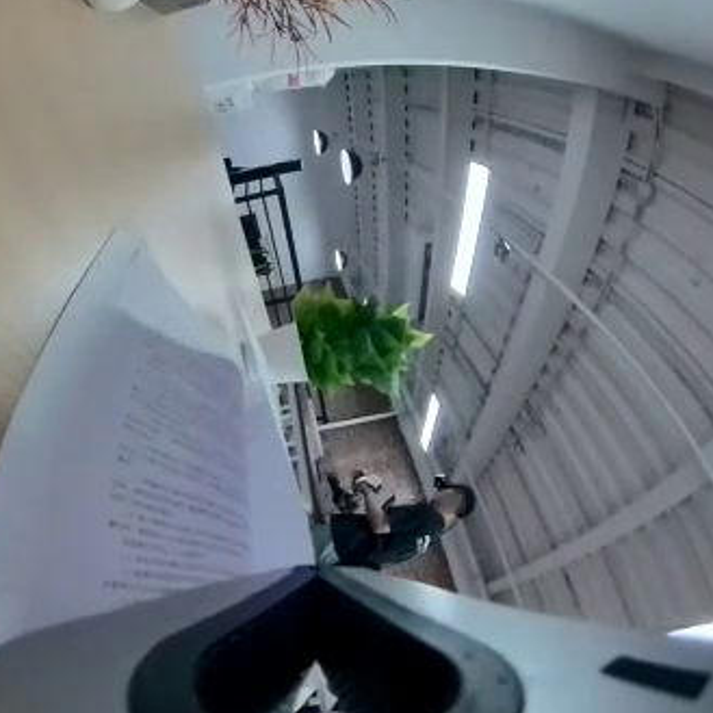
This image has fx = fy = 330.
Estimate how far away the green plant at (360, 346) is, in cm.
54.4
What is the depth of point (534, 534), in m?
3.119
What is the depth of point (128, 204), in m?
0.204
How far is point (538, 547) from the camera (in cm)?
304.1
